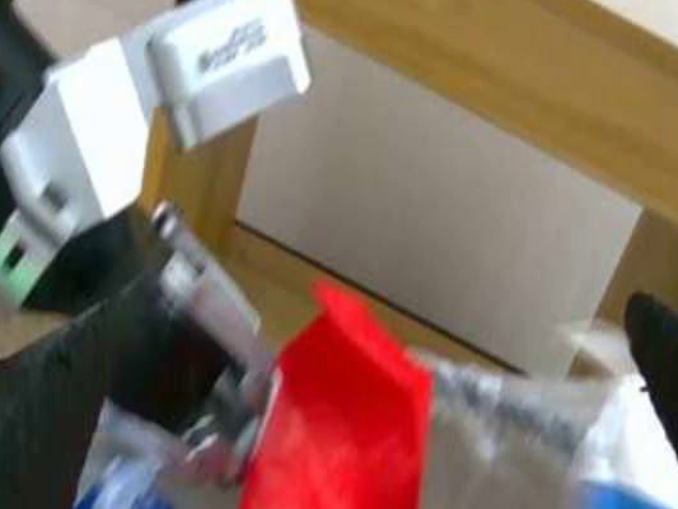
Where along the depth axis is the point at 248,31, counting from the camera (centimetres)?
14.3 cm
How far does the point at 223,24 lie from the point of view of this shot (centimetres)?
14.0 cm
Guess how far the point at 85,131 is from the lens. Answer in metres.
0.126 m
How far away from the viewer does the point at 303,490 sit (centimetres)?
11.6 cm
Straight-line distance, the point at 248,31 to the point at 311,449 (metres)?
0.072 m
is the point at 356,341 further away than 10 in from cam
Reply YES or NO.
NO
